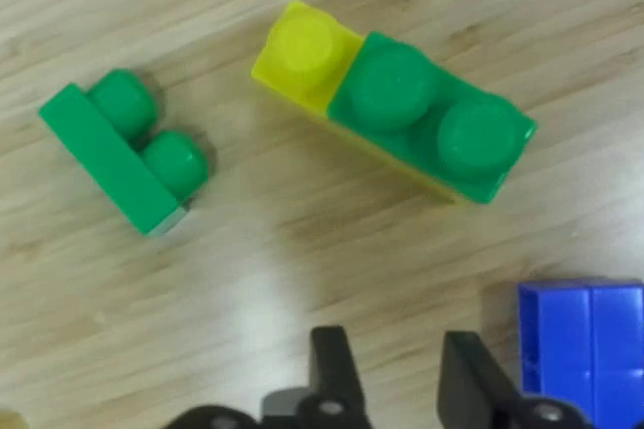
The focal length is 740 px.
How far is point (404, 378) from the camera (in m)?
0.31
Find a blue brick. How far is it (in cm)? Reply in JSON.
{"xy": [583, 346], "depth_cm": 27.4}
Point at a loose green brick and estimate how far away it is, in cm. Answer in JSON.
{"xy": [112, 156], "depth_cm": 28.2}
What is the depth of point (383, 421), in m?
0.32
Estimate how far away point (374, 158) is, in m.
0.30
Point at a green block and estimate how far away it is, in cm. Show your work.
Pixel: (434, 116)
Endpoints: (349, 71), (512, 164)
Apparent size = √((512 − 349)² + (164 − 71)²) = 188 px
True size ≈ 5.9 cm
Depth = focal length × true size ÷ apparent size = 740 × 5.9 ÷ 188 = 23.2 cm
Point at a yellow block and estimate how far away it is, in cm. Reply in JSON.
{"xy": [300, 50], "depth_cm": 24.7}
